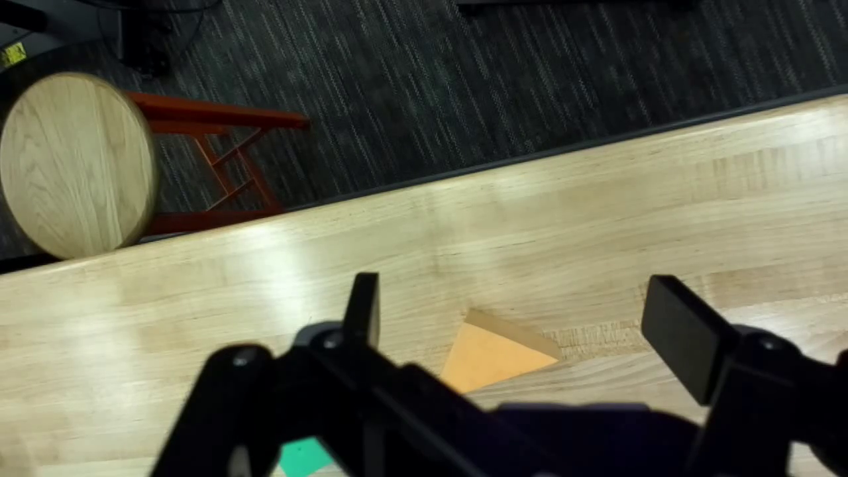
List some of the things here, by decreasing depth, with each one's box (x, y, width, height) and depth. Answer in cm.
1. round wooden stool: [0, 73, 158, 185]; 83.8 cm
2. orange triangular block: [441, 310, 120, 83]; 35.5 cm

